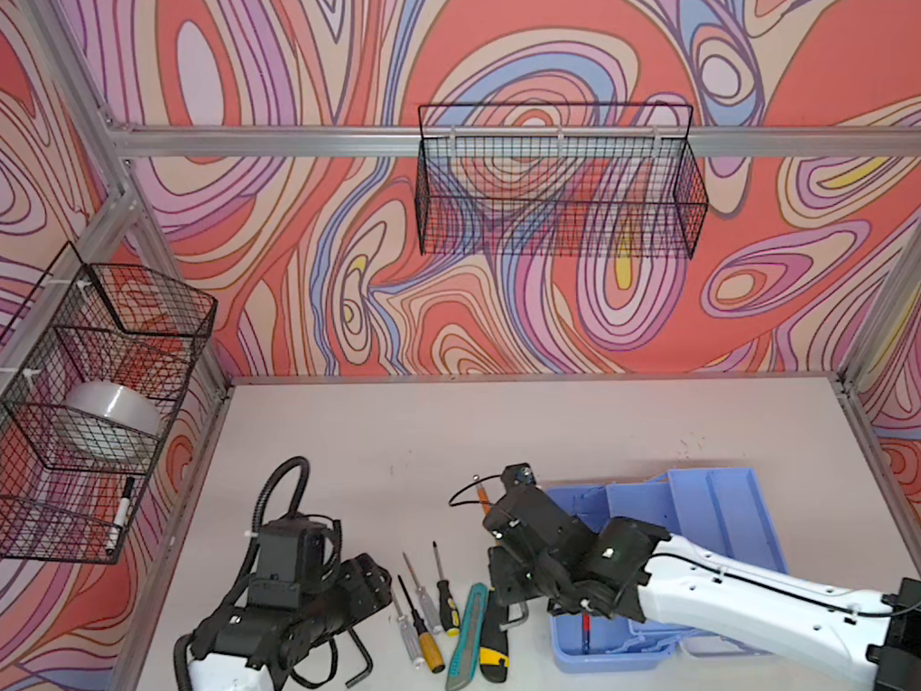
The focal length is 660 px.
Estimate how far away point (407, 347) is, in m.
1.230
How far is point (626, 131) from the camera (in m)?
0.932
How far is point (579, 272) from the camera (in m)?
1.125
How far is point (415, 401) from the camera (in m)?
1.260
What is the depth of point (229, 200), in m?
1.005
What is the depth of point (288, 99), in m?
0.904
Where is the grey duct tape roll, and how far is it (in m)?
(123, 404), 0.752 m
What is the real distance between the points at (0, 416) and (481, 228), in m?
0.680
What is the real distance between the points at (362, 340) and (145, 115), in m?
0.467
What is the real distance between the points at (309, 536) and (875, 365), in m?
1.077
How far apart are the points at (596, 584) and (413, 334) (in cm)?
75.6
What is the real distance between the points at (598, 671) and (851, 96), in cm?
86.2
